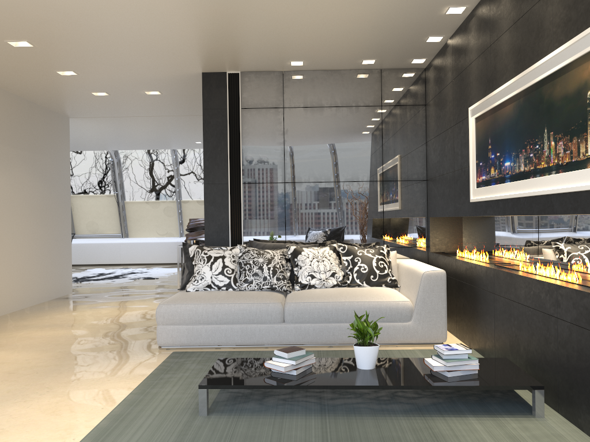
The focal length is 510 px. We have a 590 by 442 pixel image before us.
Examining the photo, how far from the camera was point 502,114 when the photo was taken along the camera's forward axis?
3686 mm

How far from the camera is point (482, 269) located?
4.16 metres

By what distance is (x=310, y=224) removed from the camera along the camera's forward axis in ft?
19.6

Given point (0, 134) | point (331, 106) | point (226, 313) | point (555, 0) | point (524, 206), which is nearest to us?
point (555, 0)

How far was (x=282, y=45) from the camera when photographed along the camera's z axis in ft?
16.7

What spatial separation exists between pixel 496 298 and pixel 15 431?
3.29m

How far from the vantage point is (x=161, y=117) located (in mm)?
8544

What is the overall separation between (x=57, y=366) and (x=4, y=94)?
4.20 m

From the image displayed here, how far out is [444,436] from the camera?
266cm

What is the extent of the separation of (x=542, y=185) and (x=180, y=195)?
1170 cm

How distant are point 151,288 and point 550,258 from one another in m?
6.92

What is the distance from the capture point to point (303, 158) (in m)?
5.97

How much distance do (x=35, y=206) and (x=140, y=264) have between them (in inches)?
268

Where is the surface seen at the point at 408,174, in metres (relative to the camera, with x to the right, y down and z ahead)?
(1.33, -0.54, 5.95)

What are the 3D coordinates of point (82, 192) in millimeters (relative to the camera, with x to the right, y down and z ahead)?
(-5768, -773, 13843)

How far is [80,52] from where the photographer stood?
520 centimetres

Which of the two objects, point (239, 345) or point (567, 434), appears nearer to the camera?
point (567, 434)

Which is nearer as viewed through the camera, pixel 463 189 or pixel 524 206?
pixel 524 206

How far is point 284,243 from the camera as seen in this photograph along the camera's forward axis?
5973 millimetres

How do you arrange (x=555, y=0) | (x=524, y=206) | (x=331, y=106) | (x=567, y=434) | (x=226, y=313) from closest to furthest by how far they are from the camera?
(x=567, y=434)
(x=555, y=0)
(x=524, y=206)
(x=226, y=313)
(x=331, y=106)

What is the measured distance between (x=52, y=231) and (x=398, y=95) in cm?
551

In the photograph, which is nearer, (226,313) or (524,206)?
(524,206)

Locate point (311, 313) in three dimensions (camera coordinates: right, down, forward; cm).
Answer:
(15, 83, 457)
